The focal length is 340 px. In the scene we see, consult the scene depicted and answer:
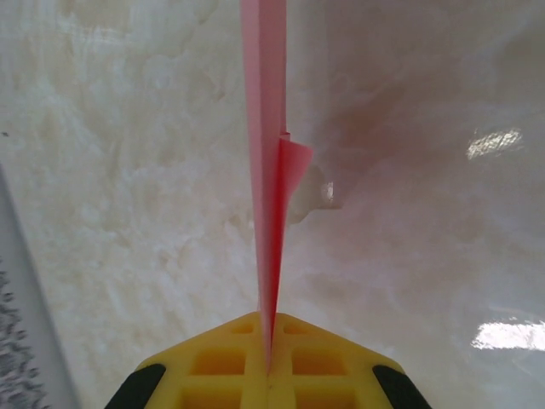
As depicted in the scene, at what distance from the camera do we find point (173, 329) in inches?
11.50

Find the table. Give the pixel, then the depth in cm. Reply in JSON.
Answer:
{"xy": [111, 213], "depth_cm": 31.7}

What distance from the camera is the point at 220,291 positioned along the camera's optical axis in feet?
0.781

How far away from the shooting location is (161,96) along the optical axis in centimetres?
23.1

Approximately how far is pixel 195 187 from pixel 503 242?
0.176 metres

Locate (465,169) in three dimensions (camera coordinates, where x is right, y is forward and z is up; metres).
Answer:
(0.076, 0.128, 0.015)

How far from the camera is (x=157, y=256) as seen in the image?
0.282 m

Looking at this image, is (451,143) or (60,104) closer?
(451,143)

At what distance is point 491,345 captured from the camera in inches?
5.34

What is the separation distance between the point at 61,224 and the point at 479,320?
43.1 centimetres

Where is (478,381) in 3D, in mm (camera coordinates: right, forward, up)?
(91, 142, -75)

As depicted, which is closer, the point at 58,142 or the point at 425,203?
the point at 425,203

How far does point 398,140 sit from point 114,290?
0.323 meters

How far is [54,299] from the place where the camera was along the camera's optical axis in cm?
49.0

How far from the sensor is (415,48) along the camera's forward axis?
0.129 metres

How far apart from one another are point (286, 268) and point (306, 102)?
0.092m

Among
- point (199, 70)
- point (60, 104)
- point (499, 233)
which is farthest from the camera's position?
point (60, 104)

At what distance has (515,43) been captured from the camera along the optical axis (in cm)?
11.1
